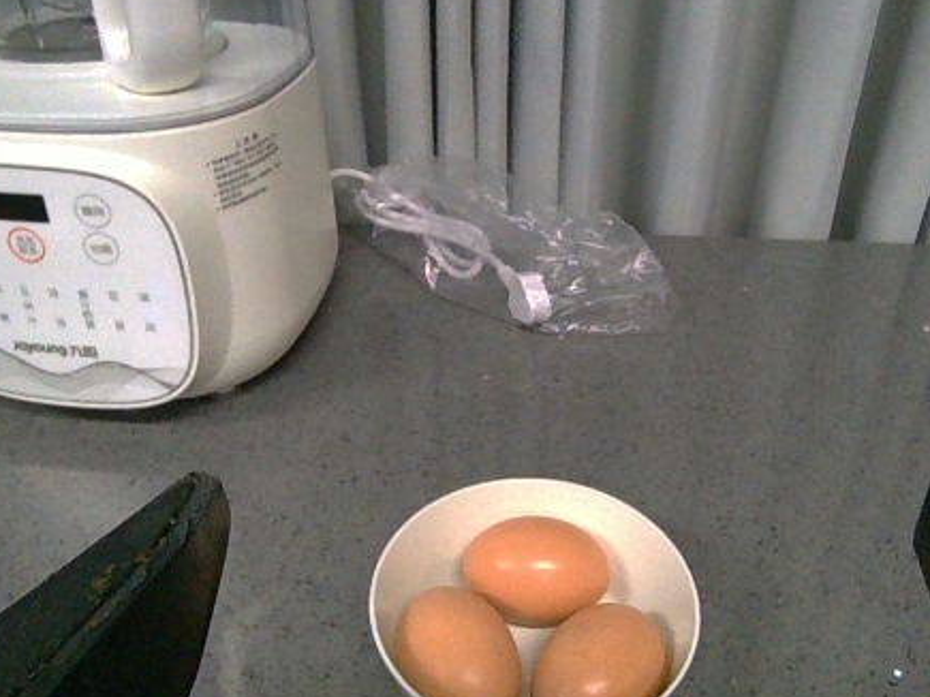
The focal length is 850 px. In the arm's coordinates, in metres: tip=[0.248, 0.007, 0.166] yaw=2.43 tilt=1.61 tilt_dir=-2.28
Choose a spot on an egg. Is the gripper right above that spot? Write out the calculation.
Egg: pixel (603, 663)
Where the gripper would land: below the picture
Error right in the picture ≈ 0.026 m
Error up in the picture ≈ 0.117 m
Picture right, in the arm's axes = (cos(yaw), sin(yaw)) = (cos(2.43), sin(2.43)) = (-0.757, 0.653)
Picture up, in the arm's axes = (-sin(yaw), cos(yaw)) = (-0.653, -0.757)
Move = error right * picture right + error up * picture up = 0.026 * (-0.757, 0.653) + 0.117 * (-0.653, -0.757) = (-0.096, -0.072) m
Target = tip + move = (0.248, 0.007) + (-0.096, -0.072) = (0.152, -0.065) m
Length of the move = sqrt((-0.096)^2 + (-0.072)^2) = 0.120 m
Lined up (within 0.02 m)? 0.120 >= 0.02, so no
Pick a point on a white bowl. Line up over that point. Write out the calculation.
White bowl: pixel (424, 556)
Where the gripper would land: below the picture
Error right in the picture ≈ -0.038 m
Error up in the picture ≈ 0.174 m
Picture right, in the arm's axes = (cos(yaw), sin(yaw)) = (cos(2.43), sin(2.43)) = (-0.757, 0.653)
Picture up, in the arm's axes = (-sin(yaw), cos(yaw)) = (-0.653, -0.757)
Move = error right * picture right + error up * picture up = -0.038 * (-0.757, 0.653) + 0.174 * (-0.653, -0.757) = (-0.085, -0.157) m
Target = tip + move = (0.248, 0.007) + (-0.085, -0.157) = (0.163, -0.150) m
Length of the move = sqrt((-0.085)^2 + (-0.157)^2) = 0.179 m
Already lined up (within 0.02 m)? 0.179 >= 0.02, so no
